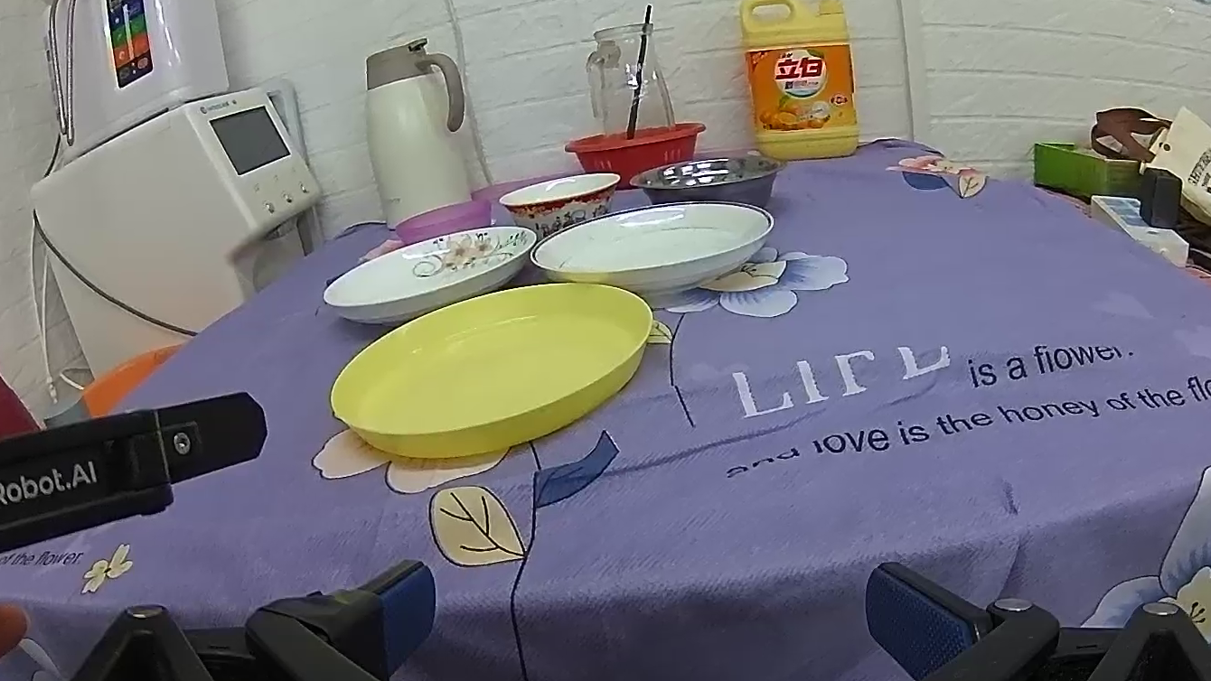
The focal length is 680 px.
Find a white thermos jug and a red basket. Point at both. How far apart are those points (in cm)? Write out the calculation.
White thermos jug: pixel (419, 167), depth ~ 83.6 cm
Red basket: pixel (620, 155), depth ~ 78.7 cm
Difference across the image ~ 27.6 cm
Depth difference = 83.6 - 78.7 = 4.9 cm
Total distance = sqrt(difference across the image**2 + depth difference**2) = sqrt(27.6**2 + 4.9**2) = 28.0 cm
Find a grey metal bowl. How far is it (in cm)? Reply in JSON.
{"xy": [700, 188], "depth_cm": 54.0}
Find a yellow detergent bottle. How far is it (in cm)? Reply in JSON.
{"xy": [796, 50], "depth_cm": 78.8}
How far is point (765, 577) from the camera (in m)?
0.20
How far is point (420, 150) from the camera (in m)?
0.83
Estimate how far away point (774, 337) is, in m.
0.35
